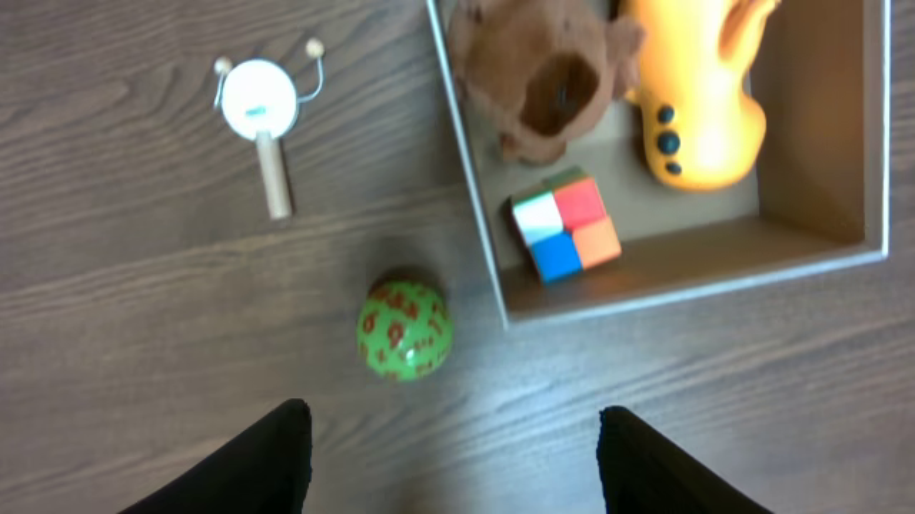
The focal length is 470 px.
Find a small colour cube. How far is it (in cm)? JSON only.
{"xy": [564, 222], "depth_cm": 27.1}
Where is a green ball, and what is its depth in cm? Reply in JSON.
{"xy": [405, 329], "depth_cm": 28.5}
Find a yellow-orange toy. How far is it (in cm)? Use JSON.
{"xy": [704, 116], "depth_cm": 23.9}
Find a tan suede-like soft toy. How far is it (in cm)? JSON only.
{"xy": [545, 63], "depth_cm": 19.2}
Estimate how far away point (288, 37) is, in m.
0.300
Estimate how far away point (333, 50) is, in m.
0.300
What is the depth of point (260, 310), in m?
0.354
